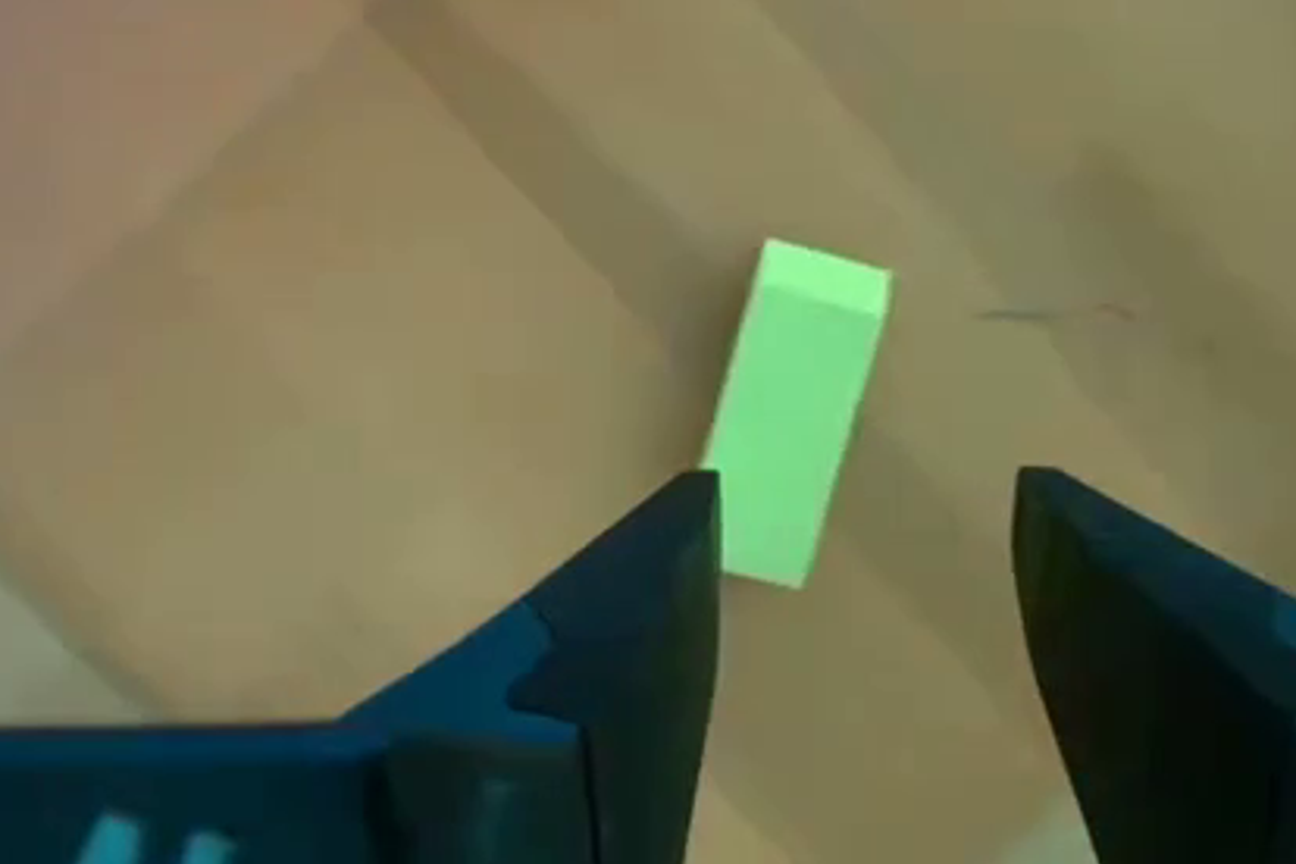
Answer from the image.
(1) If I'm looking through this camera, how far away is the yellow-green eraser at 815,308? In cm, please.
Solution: around 14.8 centimetres
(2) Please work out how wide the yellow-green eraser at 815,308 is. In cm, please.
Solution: around 2.0 centimetres
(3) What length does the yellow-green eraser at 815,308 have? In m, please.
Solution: around 0.049 metres
